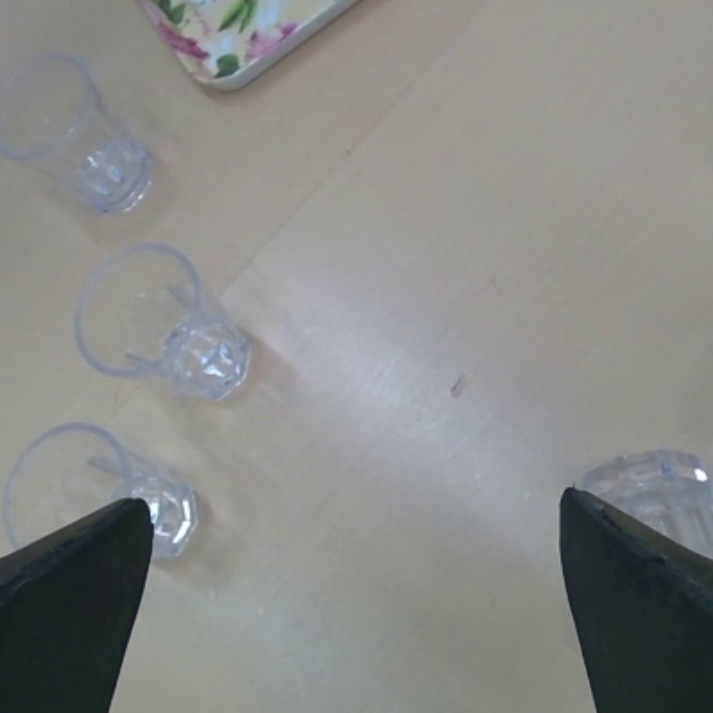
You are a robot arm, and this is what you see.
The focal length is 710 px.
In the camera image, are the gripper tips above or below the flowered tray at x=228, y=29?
Below.
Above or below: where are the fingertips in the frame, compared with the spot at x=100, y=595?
Above.
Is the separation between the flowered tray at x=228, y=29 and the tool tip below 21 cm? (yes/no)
No.
